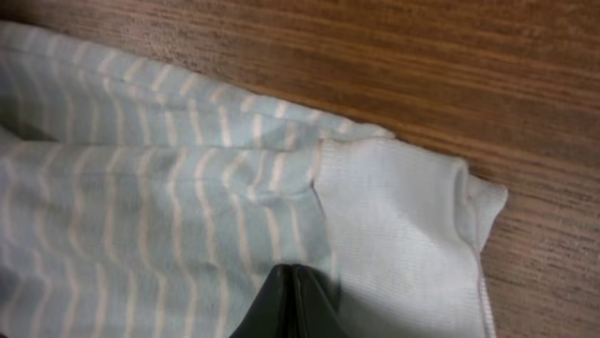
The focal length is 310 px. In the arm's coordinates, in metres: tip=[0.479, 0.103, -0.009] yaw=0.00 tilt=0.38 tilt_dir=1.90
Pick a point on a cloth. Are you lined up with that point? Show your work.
Cloth: pixel (182, 178)
Where the gripper would land: (297, 277)
Gap right in the picture ≈ -0.036 m
Gap up in the picture ≈ 0.031 m
Picture right, in the arm's axes = (cos(yaw), sin(yaw)) = (cos(0.00), sin(0.00)) = (1.000, 0.000)
Picture up, in the arm's axes = (-sin(yaw), cos(yaw)) = (0.000, 1.000)
Move = gap right · picture right + gap up · picture up = -0.036 · (1.000, 0.000) + 0.031 · (0.000, 1.000) = (-0.036, 0.031) m
New position = tip + move = (0.479, 0.103) + (-0.036, 0.031) = (0.443, 0.134) m
Distance to move = √((-0.036)² + 0.031²) = 0.048 m
Lined up (within 0.02 m)? 0.048 ≥ 0.02, so no
